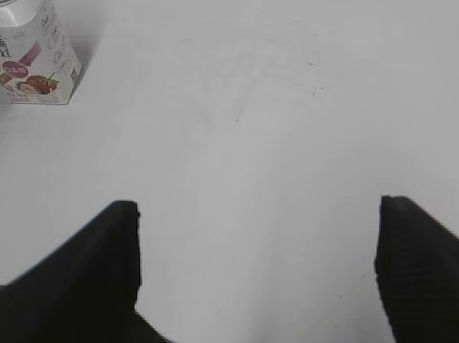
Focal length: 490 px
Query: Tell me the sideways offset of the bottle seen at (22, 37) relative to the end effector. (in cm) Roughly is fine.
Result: 18 cm to the left
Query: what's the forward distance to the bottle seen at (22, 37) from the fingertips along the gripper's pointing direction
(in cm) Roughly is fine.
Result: approx. 29 cm
